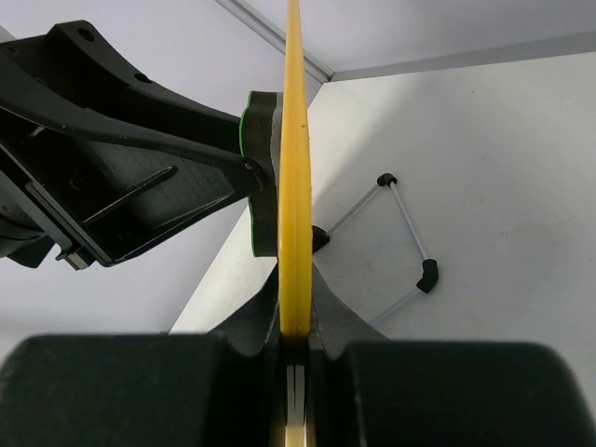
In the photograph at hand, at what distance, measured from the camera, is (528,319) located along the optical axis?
0.206 m

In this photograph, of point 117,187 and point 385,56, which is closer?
point 117,187

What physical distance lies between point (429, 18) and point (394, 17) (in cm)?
5.6

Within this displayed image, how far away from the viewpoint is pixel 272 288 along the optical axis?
111mm

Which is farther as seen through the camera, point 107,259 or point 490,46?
point 490,46

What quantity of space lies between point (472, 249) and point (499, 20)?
9.22 inches

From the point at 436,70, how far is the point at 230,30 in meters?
0.464

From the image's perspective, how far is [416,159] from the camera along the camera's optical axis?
14.47 inches

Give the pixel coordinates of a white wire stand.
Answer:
(428, 277)

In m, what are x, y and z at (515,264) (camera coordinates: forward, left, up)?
(0.228, -0.137, -0.022)

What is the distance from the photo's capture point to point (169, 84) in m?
0.711

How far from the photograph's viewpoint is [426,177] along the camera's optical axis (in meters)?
0.340

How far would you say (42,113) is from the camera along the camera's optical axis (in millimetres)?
133

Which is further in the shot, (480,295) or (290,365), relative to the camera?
(480,295)

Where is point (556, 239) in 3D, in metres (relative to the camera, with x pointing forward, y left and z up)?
(0.214, -0.153, -0.007)

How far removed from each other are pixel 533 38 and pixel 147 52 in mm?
635

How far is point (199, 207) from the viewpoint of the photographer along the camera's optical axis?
0.159 metres

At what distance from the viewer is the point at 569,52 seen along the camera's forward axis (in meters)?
0.289
